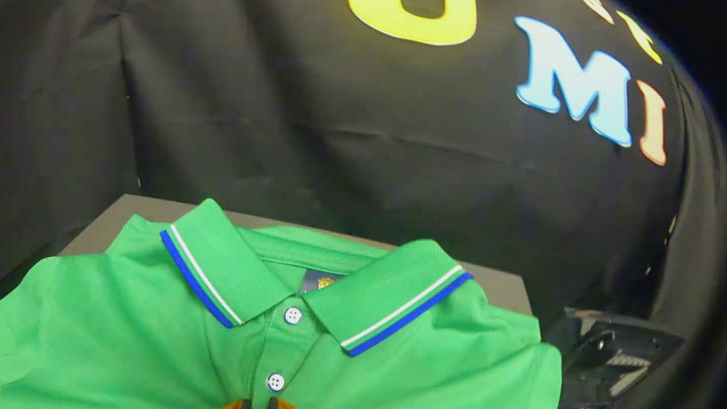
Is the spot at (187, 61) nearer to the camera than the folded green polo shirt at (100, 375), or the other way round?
The folded green polo shirt at (100, 375)
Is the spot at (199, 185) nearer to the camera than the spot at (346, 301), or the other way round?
The spot at (346, 301)
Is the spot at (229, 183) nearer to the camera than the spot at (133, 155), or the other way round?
The spot at (133, 155)
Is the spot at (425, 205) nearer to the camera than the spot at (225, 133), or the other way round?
The spot at (225, 133)
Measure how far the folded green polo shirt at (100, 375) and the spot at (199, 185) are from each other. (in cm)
72.1 cm
